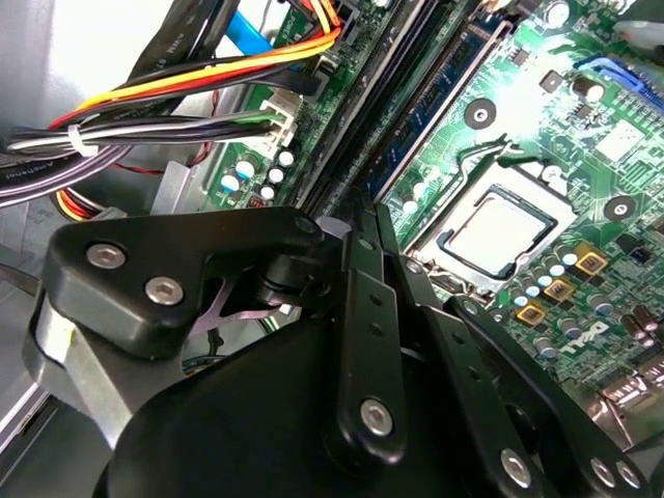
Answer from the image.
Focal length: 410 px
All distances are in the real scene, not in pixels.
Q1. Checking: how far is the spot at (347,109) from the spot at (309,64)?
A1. Roughly 0.025 m

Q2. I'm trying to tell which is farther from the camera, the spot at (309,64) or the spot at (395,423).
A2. The spot at (309,64)

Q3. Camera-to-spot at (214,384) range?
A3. Roughly 0.066 m

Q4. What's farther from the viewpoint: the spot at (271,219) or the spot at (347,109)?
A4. The spot at (347,109)

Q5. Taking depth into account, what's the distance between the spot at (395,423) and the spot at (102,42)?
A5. Roughly 0.188 m

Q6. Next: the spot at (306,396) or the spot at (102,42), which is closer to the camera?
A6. The spot at (306,396)

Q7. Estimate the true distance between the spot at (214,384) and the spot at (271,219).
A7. Roughly 0.056 m

